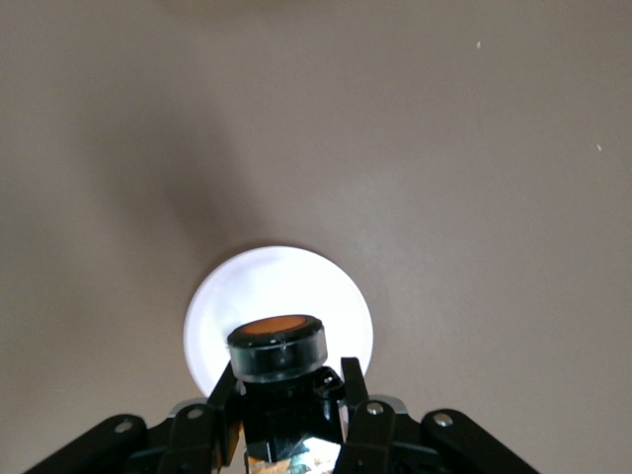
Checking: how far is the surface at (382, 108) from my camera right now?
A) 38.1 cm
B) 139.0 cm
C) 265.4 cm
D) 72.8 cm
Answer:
A
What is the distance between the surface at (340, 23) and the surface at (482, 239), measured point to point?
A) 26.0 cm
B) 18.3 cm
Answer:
A
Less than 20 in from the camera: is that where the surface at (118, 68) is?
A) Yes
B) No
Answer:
A
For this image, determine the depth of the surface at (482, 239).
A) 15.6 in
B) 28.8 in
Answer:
A
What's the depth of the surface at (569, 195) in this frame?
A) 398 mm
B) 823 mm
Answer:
A
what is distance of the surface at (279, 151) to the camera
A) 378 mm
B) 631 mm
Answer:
A
